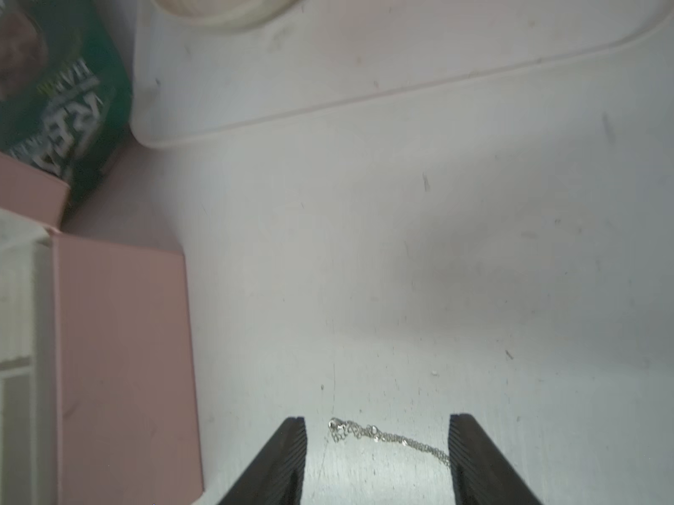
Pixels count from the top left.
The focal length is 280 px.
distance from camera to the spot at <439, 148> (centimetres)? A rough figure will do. 17cm.
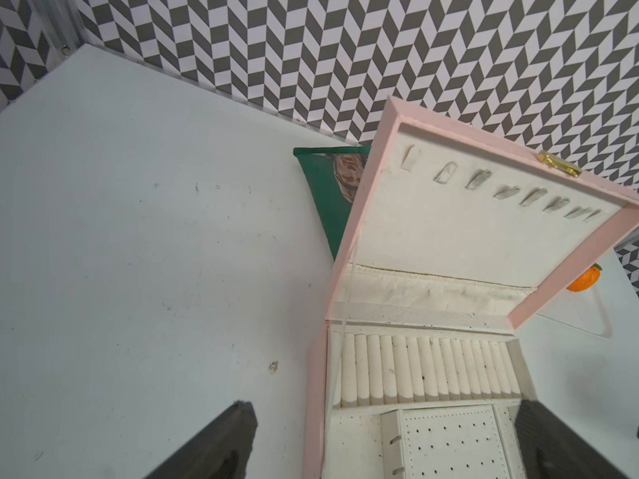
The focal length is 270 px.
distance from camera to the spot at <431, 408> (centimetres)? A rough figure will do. 25cm.
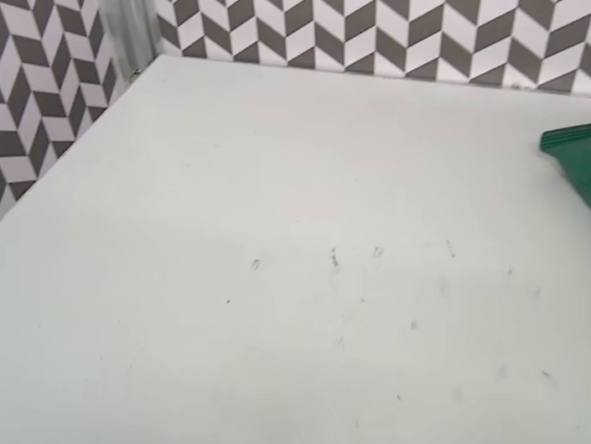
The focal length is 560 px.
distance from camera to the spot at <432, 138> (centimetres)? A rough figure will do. 36cm.
